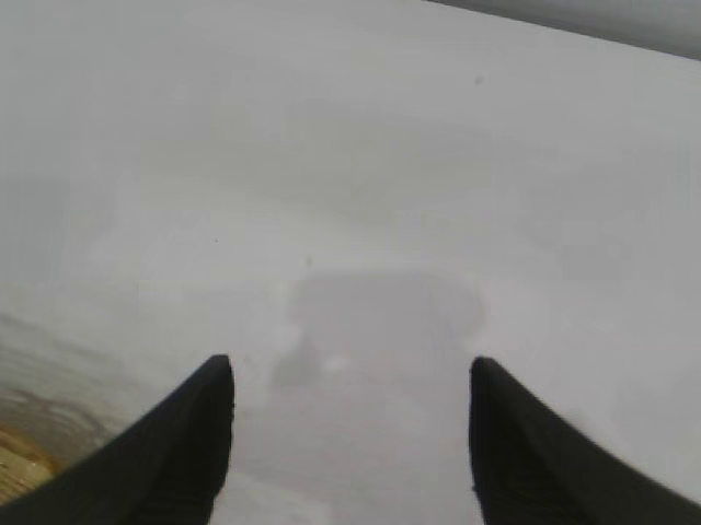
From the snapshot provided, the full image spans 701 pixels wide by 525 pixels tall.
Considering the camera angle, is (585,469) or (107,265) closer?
(585,469)

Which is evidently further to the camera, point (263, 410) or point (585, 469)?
point (263, 410)

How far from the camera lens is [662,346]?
267mm

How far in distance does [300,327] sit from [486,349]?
91 mm

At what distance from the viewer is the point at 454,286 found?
27.8cm

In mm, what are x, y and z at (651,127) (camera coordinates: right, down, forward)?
(154, -64, 293)

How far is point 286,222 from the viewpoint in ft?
0.949

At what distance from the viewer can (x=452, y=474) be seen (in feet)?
0.845

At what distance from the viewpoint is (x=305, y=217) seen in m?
0.290

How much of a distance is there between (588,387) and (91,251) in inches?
9.97

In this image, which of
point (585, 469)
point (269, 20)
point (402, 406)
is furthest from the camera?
point (269, 20)

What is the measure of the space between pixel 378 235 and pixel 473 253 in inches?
1.91

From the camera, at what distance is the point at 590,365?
0.872 ft

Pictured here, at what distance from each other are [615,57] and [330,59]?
0.154 m

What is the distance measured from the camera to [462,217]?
0.286 meters

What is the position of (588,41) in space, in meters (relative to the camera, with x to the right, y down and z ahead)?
(0.128, -0.115, 0.310)

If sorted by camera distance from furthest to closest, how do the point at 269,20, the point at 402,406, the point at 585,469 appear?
the point at 269,20
the point at 402,406
the point at 585,469

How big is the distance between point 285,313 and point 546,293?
12.8cm

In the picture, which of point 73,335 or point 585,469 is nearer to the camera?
point 585,469

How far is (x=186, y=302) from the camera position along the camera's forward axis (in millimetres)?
282

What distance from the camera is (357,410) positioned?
0.872ft

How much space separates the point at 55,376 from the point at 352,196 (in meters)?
0.171

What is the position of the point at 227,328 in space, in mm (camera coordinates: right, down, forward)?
(-62, 38, 277)
